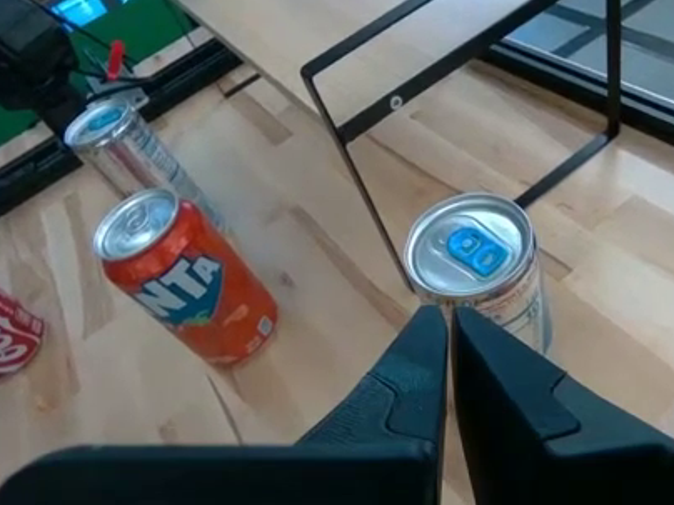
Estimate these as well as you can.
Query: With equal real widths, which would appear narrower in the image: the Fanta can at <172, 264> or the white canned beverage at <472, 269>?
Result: The Fanta can
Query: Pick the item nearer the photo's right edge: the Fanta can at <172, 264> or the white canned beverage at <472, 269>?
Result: The white canned beverage
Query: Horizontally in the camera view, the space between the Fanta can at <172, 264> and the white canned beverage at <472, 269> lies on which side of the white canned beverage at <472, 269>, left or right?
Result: Left
